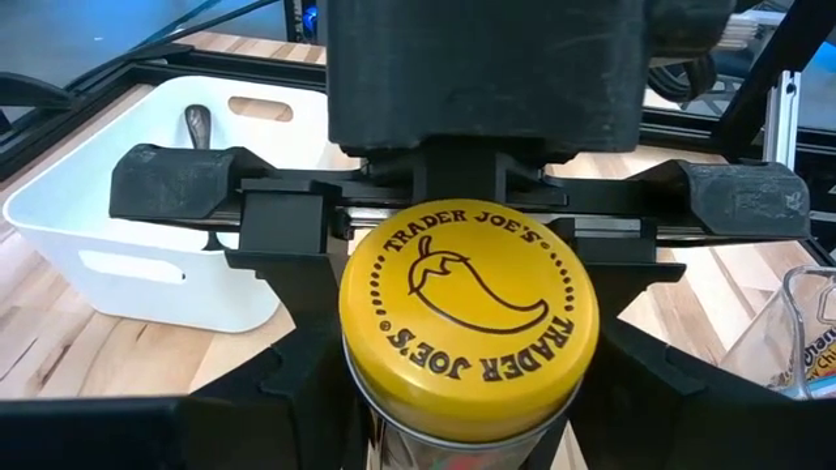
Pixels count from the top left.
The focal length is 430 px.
[request] Quick one: depth of the yellow-lidded jar? Tell me briefly.
[reply] Close to 7 cm.
[request] How wide is the yellow-lidded jar, for grasping purposes? Tell me briefly.
[reply] Looks like 5 cm.
